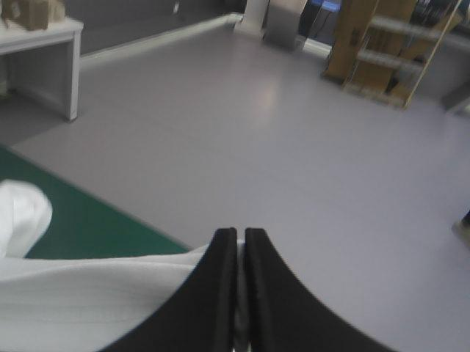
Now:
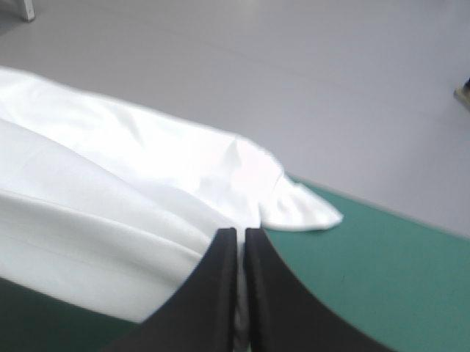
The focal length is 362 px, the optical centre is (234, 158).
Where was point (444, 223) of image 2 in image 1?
out of view
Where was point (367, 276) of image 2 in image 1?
out of view
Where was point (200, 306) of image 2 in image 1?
on the gripper
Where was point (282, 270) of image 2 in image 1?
on the gripper
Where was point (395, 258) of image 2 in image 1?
out of view
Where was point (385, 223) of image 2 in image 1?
out of view
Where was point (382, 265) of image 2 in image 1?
out of view
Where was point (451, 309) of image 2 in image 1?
out of view
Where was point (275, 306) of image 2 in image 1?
on the gripper
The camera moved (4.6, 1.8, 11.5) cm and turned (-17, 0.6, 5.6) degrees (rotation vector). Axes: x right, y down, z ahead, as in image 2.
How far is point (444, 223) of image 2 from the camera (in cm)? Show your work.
Match in image 1: out of view, so can't triangulate
Estimated depth ≈ 54.8 cm
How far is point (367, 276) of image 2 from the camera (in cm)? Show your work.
Match in image 1: out of view, so can't triangulate
Estimated depth ≈ 45.3 cm
